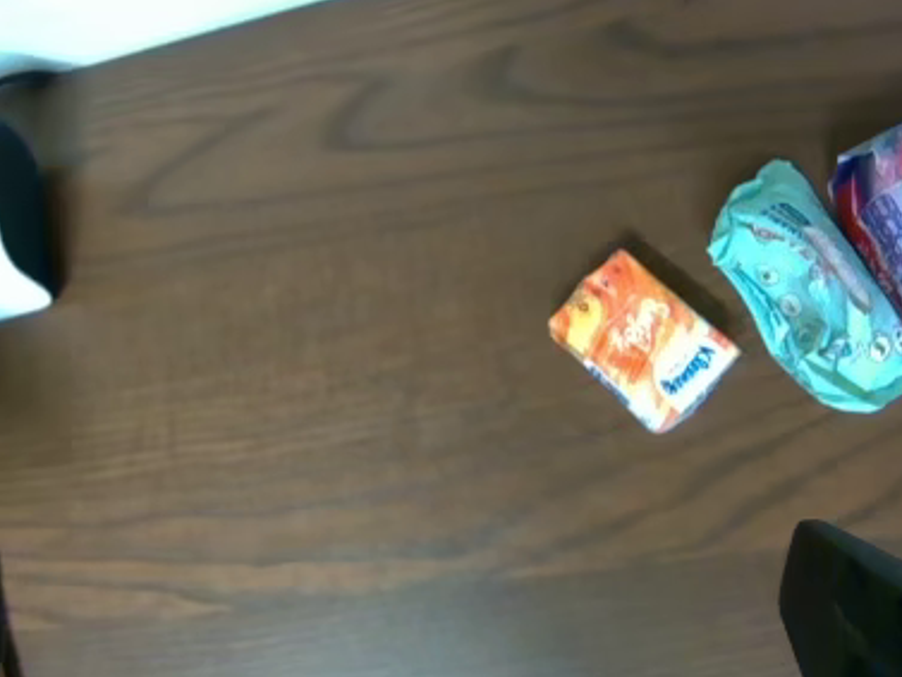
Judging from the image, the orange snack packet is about 0.08m long.
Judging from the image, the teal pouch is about 0.11m long.
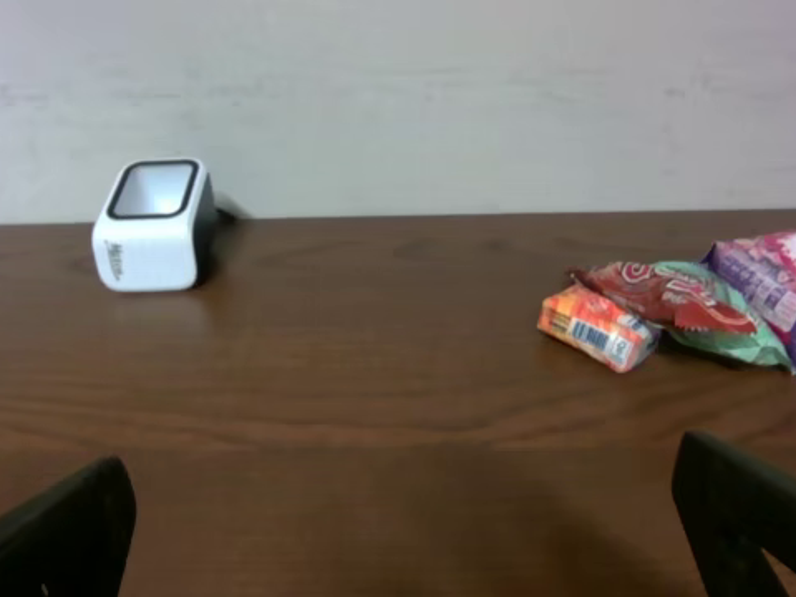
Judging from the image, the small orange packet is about 0.08m long.
